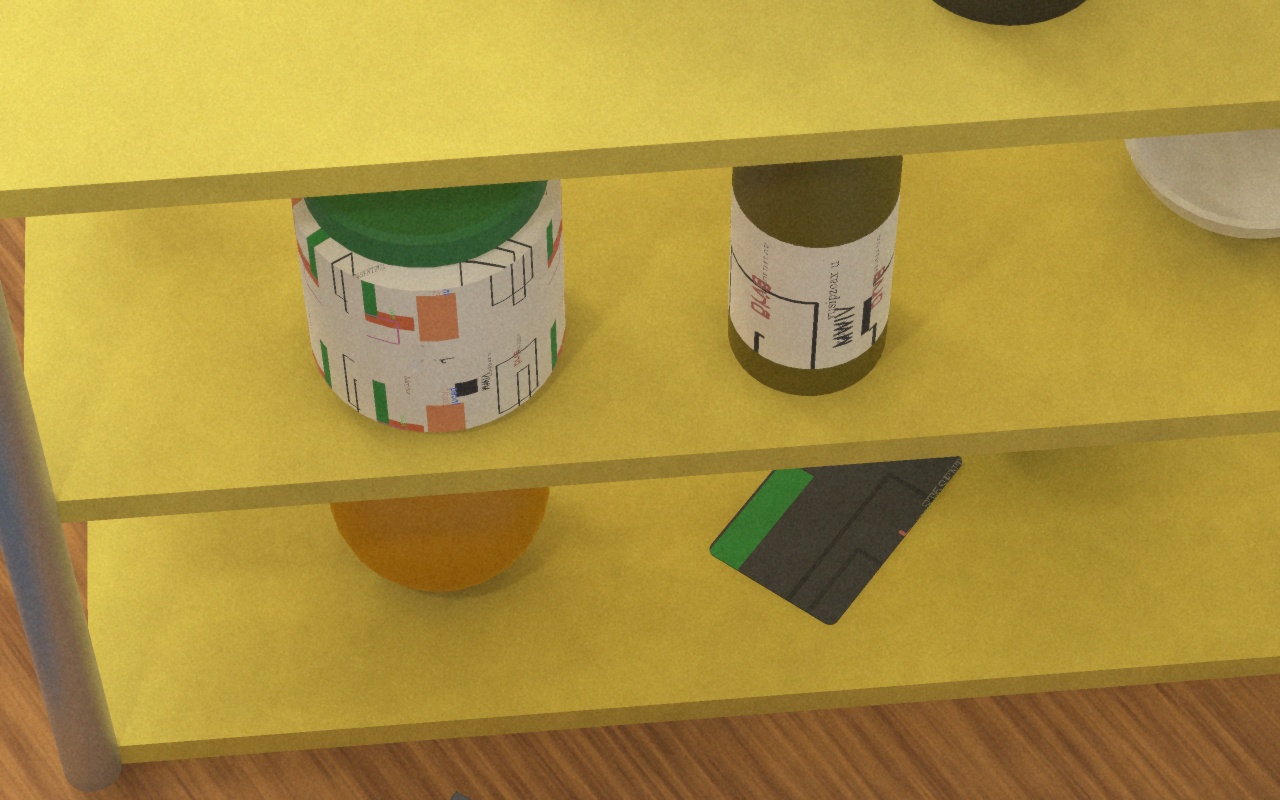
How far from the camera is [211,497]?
1122mm

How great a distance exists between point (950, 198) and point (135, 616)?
0.33m

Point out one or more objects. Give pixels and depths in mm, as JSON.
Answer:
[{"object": "bottle", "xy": [812, 270], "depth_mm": 1082}]

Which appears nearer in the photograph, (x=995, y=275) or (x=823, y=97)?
(x=823, y=97)

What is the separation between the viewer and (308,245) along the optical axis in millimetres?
1074

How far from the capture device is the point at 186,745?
1.25 m

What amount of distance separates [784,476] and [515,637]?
4.57 inches

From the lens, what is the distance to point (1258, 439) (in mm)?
1315

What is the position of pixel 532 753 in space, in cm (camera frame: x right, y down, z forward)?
(-3.7, 12.2, 125.8)

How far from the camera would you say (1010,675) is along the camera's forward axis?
1.26m

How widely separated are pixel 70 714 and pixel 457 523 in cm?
14.4

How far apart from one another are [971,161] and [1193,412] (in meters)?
0.12

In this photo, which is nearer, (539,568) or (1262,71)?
(1262,71)

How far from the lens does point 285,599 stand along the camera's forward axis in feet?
4.19

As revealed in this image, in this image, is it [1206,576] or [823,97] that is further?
[1206,576]

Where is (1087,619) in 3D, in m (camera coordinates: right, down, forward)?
(0.157, 0.077, 1.273)

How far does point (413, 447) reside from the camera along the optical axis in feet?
3.70

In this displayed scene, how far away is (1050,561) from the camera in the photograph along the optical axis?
1286 millimetres
